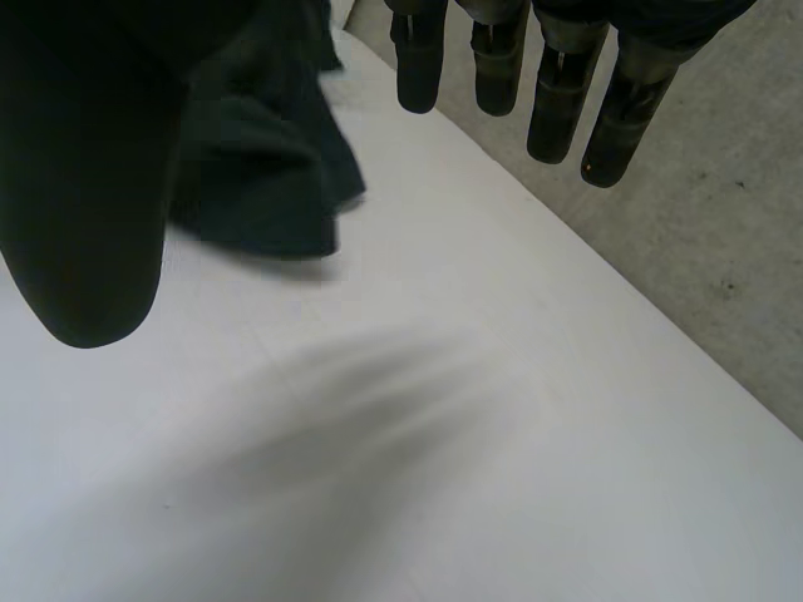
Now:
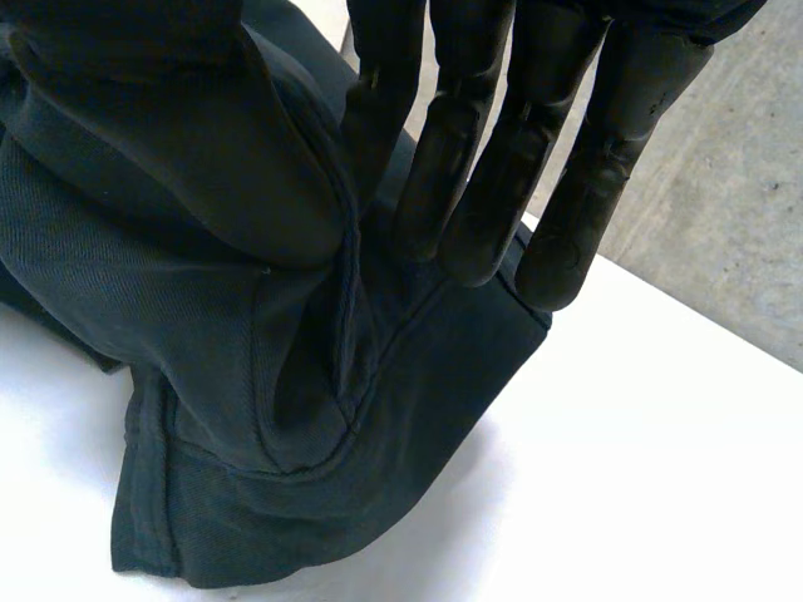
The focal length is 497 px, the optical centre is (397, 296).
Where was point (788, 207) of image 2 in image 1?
[708, 195]
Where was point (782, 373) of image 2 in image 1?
[666, 331]
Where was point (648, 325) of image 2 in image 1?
[561, 273]
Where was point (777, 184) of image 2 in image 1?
[704, 174]
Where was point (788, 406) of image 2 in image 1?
[650, 352]
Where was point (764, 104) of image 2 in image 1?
[709, 101]
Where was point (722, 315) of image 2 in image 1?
[640, 280]
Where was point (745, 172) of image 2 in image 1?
[682, 159]
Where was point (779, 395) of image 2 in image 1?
[649, 344]
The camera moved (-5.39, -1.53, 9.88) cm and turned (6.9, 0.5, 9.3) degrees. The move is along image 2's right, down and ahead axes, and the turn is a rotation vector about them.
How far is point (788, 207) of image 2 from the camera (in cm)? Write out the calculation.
Same point in image 1: (708, 195)
Lens distortion: small
With the camera's turn undone = (708, 195) rotated by (-6.9, -0.5, -9.3) degrees = (680, 209)
Parallax in x = 680 - 788 = -108 px
Pixels from centre = 680 - 397 = 283 px
Depth = (focal length * move right - pixels from centre * move ahead) / parallax = (497 * (-5.39) - 283 * 9.88) / (-108) = (-2678.83 - 2796.04) / (-108) = -5474.87 / (-108) = 50.7 cm
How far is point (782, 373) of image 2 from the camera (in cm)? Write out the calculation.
Same point in image 1: (666, 331)
Lens distortion: small
With the camera's turn undone = (666, 331) rotated by (-6.9, -0.5, -9.3) degrees = (670, 347)
Parallax in x = 670 - 782 = -112 px
Pixels from centre = 670 - 397 = 273 px
Depth = (focal length * move right - pixels from centre * move ahead) / parallax = (497 * (-5.39) - 273 * 9.88) / (-112) = (-2678.83 - 2697.24) / (-112) = -5376.07 / (-112) = 48.0 cm
